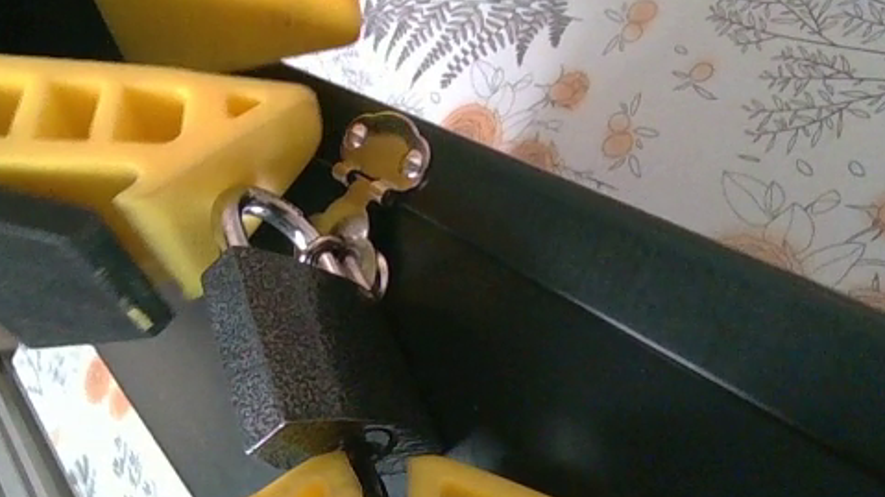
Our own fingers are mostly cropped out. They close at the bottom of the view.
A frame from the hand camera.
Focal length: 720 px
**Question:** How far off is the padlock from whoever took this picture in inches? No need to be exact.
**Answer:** Approximately 4 inches.

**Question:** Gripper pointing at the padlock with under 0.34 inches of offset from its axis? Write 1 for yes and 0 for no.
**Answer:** 0

